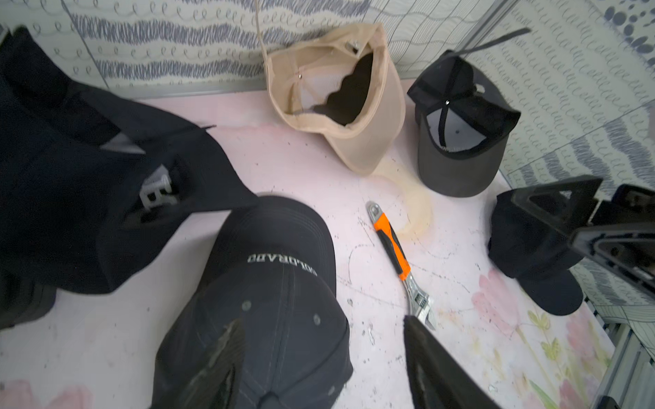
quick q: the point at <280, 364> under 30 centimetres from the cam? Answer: yep
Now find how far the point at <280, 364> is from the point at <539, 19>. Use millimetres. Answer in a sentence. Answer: Taking depth into account, the point at <539, 19> and the point at <280, 364> are 803 millimetres apart.
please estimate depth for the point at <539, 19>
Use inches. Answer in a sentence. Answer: In camera coordinates, the point at <539, 19> has a depth of 20.7 inches.
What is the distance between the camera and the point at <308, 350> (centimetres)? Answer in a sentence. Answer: The point at <308, 350> sits 19.5 centimetres from the camera.
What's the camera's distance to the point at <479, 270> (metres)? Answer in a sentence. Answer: The point at <479, 270> appears at a camera distance of 0.443 metres.
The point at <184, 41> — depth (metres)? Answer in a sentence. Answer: Measured from the camera, the point at <184, 41> is 0.322 metres away.
